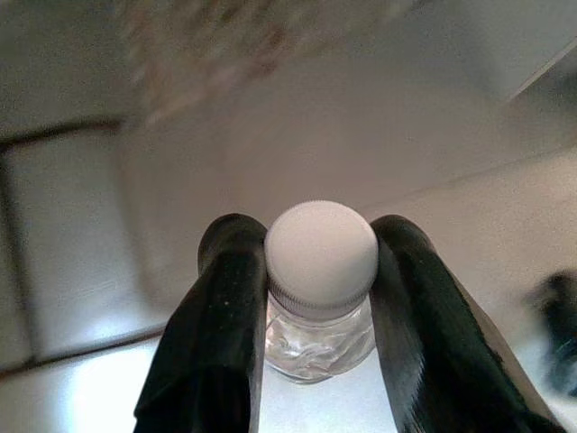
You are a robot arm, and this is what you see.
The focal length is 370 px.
Input: Of the surface at (198, 133) and the surface at (553, 372), is the latter farther from the camera? True or false?
Output: False
Input: Can you tell if the surface at (390, 101) is closer to the camera than the surface at (16, 101)? True or false?
Output: True
Input: How far away from the viewer does the surface at (528, 253) sit?
Output: 599 millimetres
Input: How far back from the lens is the surface at (349, 16)?
Output: 776 millimetres
Input: Tell me the distance between the surface at (390, 101) and the surface at (349, 16).
Output: 205 millimetres
Input: Has the surface at (365, 73) got more than 400 millimetres of space between it and the camera? True or false?
Output: True
